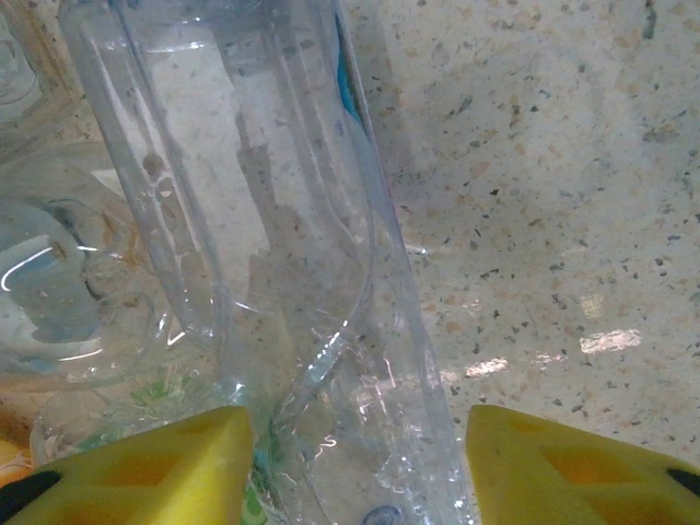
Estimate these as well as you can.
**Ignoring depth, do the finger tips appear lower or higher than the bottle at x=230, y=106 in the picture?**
lower

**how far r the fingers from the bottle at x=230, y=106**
4 inches

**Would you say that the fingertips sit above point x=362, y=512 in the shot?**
yes

